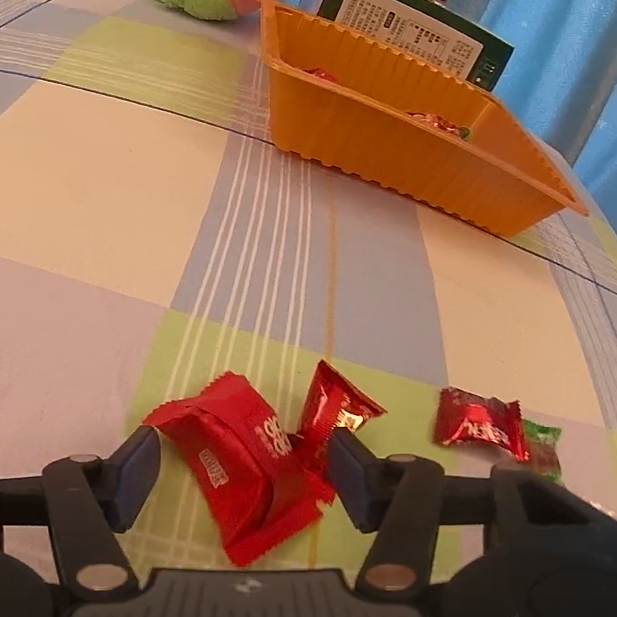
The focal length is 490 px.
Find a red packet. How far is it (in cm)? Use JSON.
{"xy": [244, 467], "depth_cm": 15.3}
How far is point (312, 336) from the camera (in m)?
0.231
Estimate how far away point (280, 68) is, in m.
0.251
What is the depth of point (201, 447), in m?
0.163
